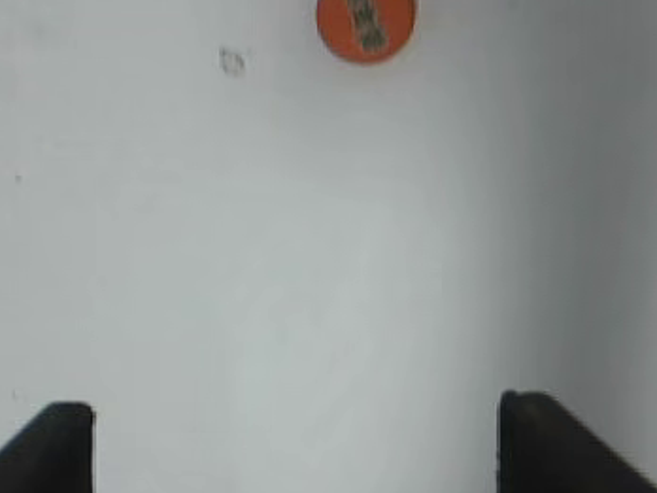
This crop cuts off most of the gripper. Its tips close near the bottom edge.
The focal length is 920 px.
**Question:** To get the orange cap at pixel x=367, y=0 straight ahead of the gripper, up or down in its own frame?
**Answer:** Up.

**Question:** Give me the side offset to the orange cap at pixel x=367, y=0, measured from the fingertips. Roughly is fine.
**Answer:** Right 2 centimeters.

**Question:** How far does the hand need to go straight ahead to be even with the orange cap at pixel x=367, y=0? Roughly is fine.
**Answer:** 17 centimeters.

